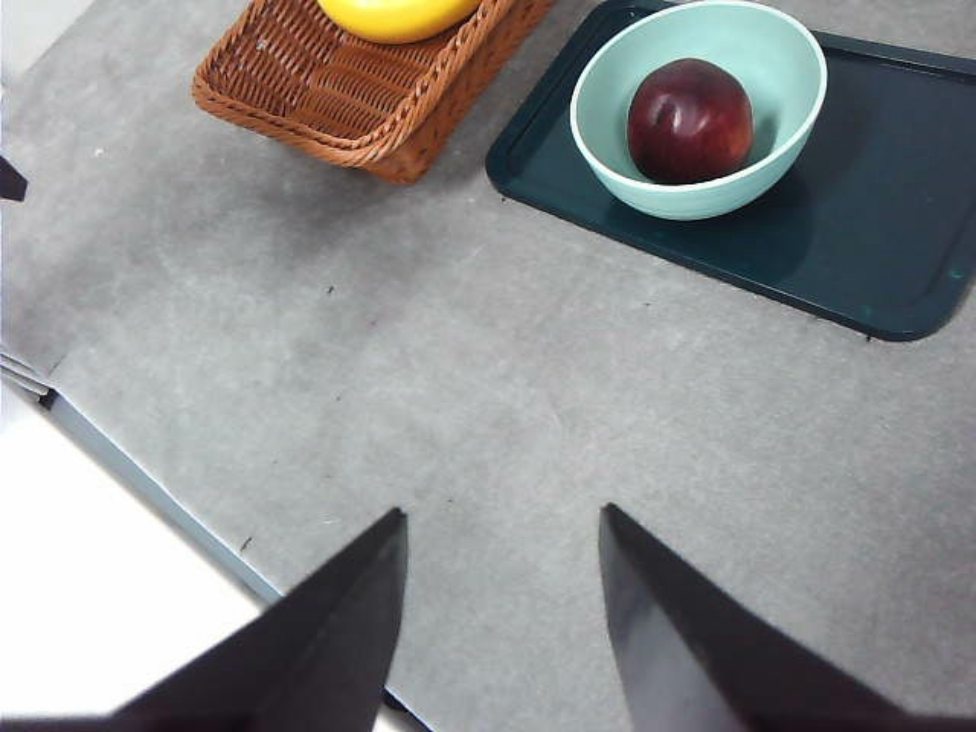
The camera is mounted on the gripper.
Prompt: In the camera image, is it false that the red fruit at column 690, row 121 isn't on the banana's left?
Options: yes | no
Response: no

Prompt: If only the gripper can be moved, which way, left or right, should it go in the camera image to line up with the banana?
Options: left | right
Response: left

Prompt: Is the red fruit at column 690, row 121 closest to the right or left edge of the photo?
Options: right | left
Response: right

